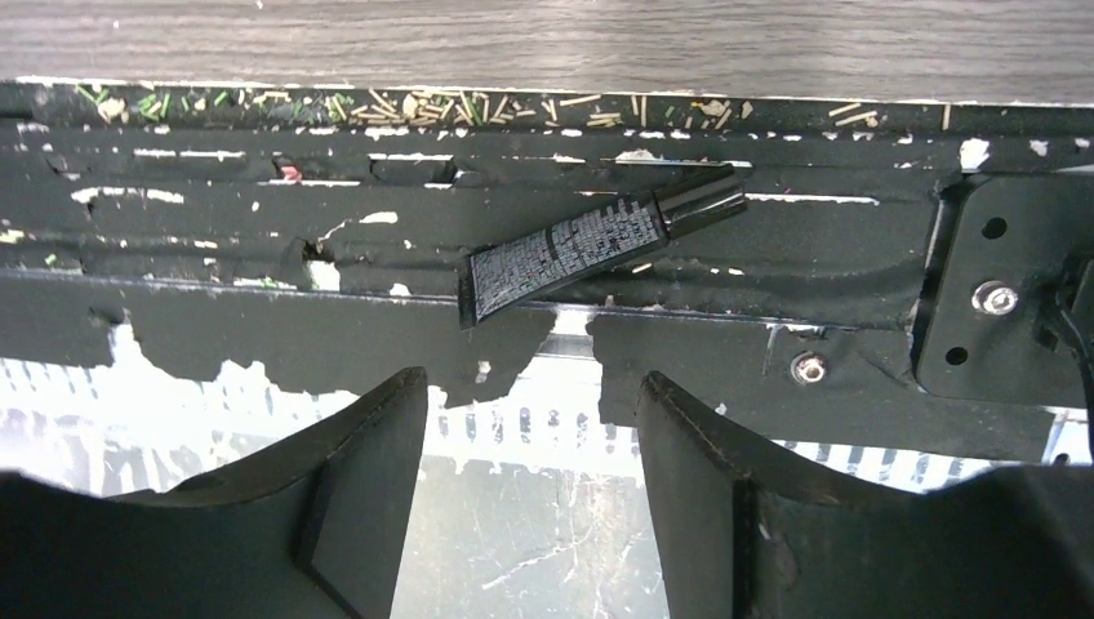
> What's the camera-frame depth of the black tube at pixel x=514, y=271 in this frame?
180 mm
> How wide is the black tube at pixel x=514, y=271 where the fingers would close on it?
18 mm
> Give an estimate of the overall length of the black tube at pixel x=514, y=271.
97 mm
